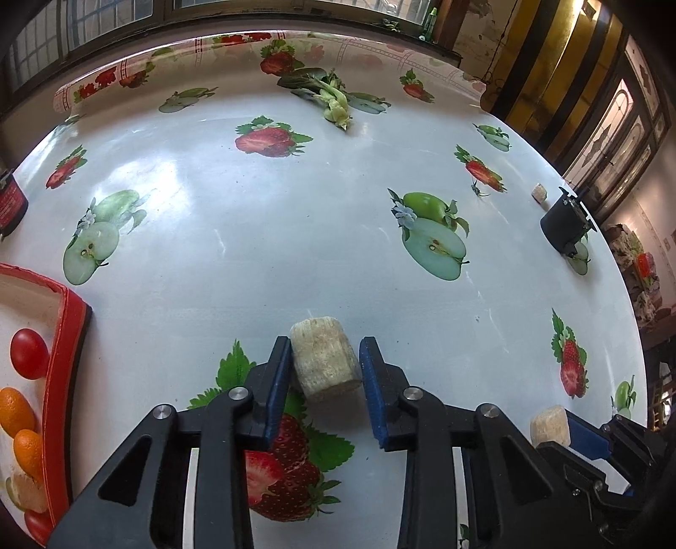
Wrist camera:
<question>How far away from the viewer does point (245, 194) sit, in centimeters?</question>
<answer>Approximately 18.0 cm</answer>
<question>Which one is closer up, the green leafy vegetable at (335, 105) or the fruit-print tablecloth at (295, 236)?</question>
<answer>The fruit-print tablecloth</answer>
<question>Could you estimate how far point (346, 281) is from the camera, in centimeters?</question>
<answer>Approximately 15.6 cm</answer>
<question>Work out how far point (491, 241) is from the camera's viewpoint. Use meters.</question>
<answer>Approximately 0.203 m</answer>
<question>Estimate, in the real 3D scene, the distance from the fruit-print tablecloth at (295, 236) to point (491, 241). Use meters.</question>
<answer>Approximately 0.177 m</answer>
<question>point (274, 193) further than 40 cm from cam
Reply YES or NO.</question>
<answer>NO</answer>
